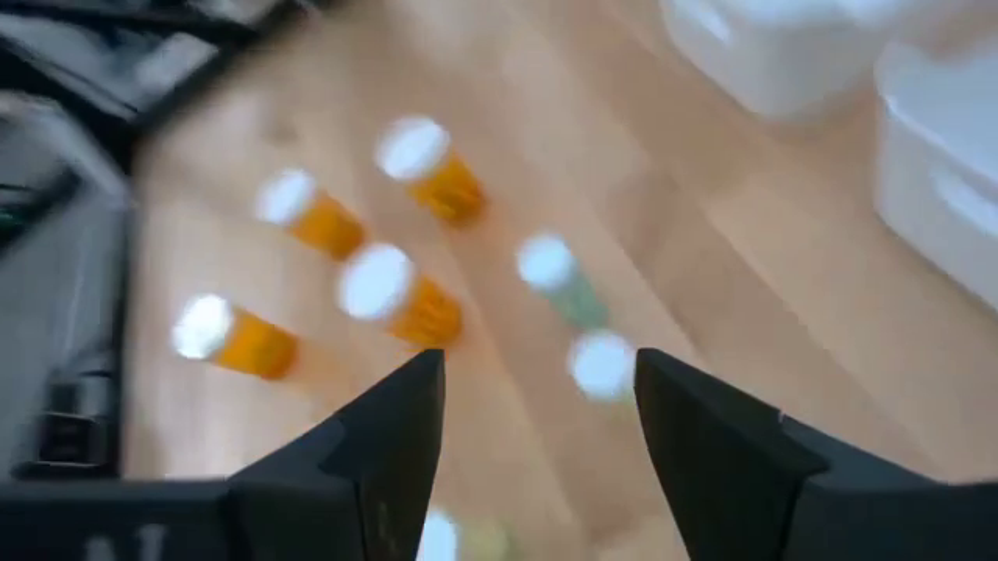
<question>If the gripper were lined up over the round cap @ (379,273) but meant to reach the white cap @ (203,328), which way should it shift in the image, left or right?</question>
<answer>Left.</answer>
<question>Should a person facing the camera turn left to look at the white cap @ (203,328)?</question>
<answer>No.</answer>
